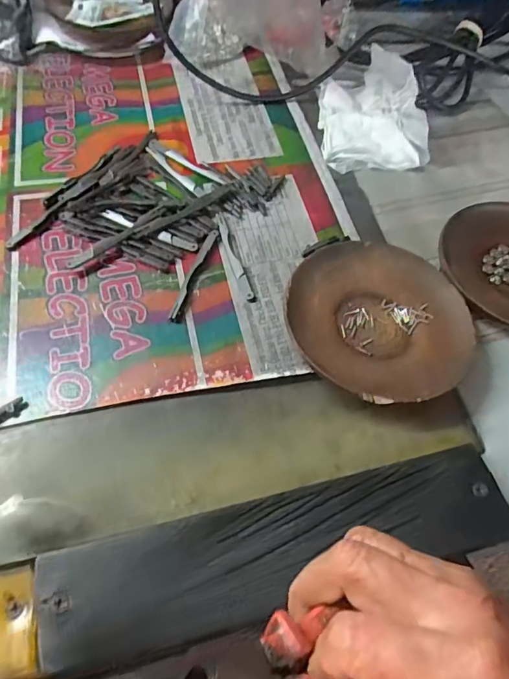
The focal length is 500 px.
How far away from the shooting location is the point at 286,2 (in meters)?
0.46

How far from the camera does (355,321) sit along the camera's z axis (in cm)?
31.3

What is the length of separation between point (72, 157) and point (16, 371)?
18.9 centimetres

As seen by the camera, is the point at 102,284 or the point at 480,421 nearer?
the point at 480,421

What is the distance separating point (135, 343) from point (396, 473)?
0.16 m

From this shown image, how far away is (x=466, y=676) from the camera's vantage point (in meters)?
0.15

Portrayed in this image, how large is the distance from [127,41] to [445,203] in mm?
323

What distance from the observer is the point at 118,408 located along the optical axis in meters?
0.28

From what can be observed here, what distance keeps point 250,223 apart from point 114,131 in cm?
14.8

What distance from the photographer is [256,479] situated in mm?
262

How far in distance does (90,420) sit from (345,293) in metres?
0.17

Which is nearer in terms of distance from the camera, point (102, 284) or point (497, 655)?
point (497, 655)

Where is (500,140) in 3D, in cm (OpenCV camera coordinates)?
(21.5, -17.5, 44.1)

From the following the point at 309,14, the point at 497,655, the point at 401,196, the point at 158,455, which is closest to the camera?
the point at 497,655

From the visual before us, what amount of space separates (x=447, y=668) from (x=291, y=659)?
0.05 metres

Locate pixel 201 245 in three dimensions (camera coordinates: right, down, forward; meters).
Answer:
(-0.037, -0.064, 0.345)

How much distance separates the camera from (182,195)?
0.37m

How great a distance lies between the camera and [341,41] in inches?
19.37

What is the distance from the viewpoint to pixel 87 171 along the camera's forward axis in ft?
1.23

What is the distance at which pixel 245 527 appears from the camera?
0.24 meters

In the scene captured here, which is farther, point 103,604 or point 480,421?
point 480,421

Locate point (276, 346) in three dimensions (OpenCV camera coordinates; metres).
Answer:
(0.013, 0.004, 0.303)

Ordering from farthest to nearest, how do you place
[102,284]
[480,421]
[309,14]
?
[309,14] > [102,284] > [480,421]
